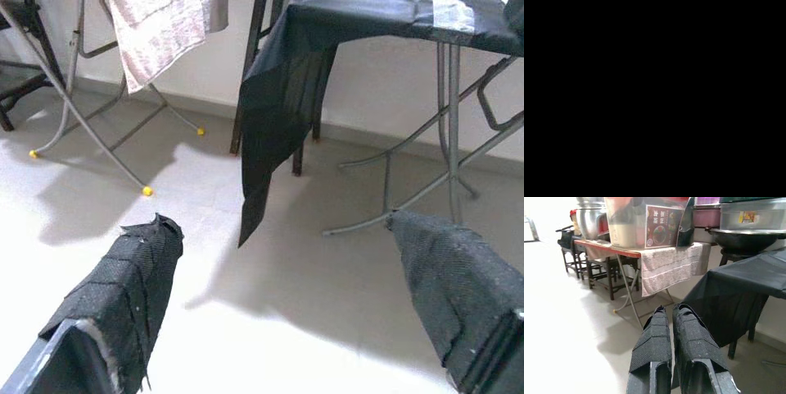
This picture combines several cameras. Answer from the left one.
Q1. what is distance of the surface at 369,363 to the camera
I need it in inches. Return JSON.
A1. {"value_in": 33.0}

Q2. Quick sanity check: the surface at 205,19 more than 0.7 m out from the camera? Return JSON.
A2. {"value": true}

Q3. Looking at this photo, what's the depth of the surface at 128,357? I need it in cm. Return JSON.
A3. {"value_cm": 6.9}

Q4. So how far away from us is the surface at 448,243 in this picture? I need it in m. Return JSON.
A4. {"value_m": 0.078}

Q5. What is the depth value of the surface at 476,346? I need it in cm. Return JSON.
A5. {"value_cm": 6.5}

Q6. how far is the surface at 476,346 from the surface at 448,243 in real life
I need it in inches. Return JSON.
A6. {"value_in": 0.9}

